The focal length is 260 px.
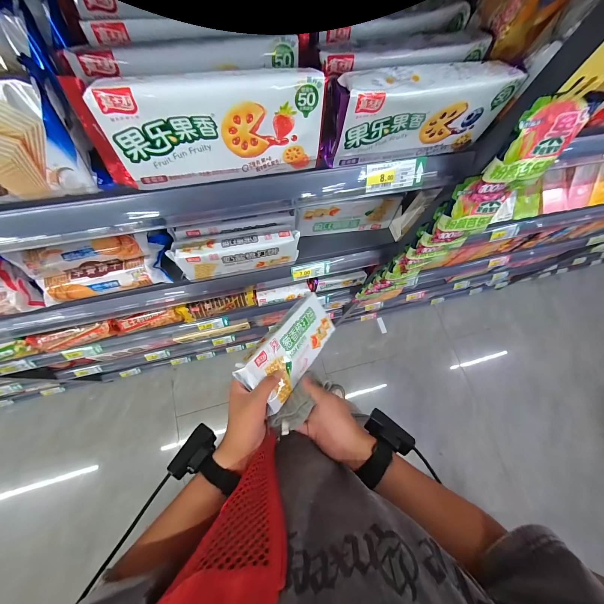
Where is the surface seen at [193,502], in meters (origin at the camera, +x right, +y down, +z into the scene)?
(-0.138, 0.256, 0.331)

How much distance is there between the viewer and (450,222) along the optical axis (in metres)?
0.436

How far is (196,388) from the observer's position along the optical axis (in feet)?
4.459

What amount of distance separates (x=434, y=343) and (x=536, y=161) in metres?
1.256

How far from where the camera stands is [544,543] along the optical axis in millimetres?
262

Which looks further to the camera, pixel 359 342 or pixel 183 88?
pixel 359 342

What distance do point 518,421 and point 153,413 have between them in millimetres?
1894

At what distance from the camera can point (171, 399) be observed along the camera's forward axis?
1.341 metres

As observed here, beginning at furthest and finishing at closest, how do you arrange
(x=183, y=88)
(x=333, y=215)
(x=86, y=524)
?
1. (x=86, y=524)
2. (x=333, y=215)
3. (x=183, y=88)

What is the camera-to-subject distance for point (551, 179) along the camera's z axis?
26.11 inches

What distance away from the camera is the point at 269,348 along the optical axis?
0.434m

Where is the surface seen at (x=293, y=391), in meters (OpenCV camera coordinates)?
(-0.015, 0.154, 0.446)

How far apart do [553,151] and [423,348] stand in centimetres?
125.0

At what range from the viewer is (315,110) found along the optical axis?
0.907ft

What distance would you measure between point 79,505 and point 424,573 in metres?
1.774

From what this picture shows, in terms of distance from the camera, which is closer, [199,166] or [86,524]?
[199,166]

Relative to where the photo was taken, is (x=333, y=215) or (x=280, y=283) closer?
(x=333, y=215)

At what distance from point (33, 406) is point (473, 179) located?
1.910 metres

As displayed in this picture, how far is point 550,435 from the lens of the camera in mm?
1292

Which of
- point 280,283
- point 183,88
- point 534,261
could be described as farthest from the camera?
point 534,261

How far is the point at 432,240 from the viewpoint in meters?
0.480

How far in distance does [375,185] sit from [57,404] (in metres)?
1.715

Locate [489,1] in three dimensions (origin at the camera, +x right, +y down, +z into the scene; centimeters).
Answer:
(23.1, -36.9, 31.8)
